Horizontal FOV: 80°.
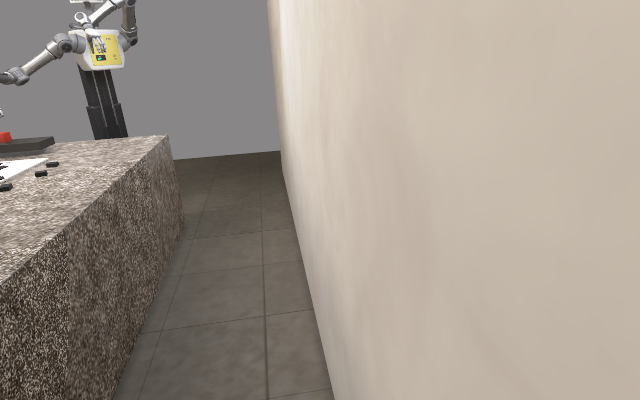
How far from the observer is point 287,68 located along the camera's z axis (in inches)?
79.03

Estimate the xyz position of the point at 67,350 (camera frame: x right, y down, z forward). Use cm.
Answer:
(-80.7, 48.1, 121.6)

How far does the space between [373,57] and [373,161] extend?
0.15 metres

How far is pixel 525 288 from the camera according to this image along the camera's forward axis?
0.811 feet

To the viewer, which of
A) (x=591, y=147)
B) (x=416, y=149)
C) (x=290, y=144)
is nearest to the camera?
(x=591, y=147)

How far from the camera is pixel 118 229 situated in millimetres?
1713

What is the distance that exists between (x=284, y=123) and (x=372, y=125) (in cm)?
235.6

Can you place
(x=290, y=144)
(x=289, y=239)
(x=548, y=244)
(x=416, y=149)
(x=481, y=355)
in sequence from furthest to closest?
(x=289, y=239) > (x=290, y=144) > (x=416, y=149) > (x=481, y=355) > (x=548, y=244)

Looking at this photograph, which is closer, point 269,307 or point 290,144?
point 269,307

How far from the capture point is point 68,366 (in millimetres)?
1212

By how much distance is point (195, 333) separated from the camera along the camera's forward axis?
1.82 m

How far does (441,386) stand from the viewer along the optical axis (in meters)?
0.40

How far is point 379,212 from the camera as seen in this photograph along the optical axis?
0.57 metres

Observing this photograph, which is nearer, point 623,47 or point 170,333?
point 623,47

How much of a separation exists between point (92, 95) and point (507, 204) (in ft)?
11.31

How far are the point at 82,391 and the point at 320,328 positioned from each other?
35.75 inches

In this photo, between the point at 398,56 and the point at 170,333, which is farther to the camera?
the point at 170,333

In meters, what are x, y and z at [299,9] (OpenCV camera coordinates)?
(-0.067, -0.626, 1.250)

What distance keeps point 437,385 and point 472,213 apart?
220 millimetres

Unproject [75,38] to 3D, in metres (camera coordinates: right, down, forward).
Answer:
(-1.718, -1.135, 2.673)

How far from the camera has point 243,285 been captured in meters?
2.18

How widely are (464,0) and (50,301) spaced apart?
4.429ft

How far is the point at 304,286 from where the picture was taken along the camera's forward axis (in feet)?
7.01
